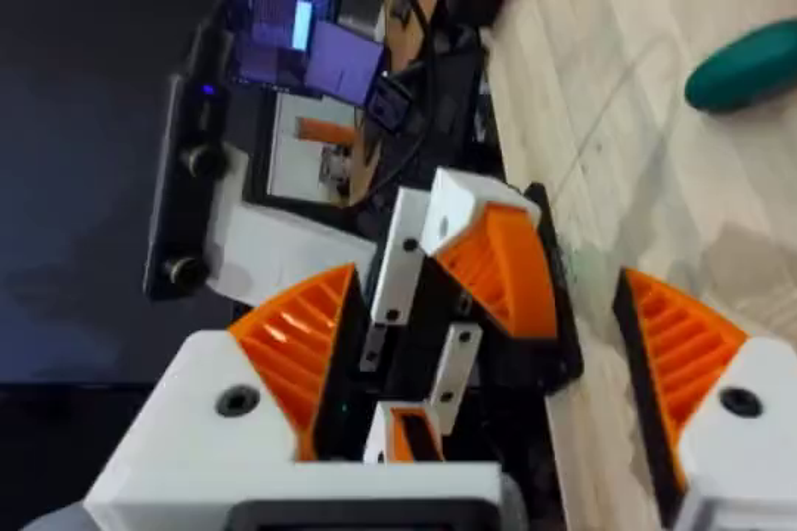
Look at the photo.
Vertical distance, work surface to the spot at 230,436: 26 cm
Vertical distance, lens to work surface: 26 cm
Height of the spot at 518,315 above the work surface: 17 cm
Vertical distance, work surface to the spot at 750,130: 0 cm
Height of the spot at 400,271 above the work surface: 19 cm
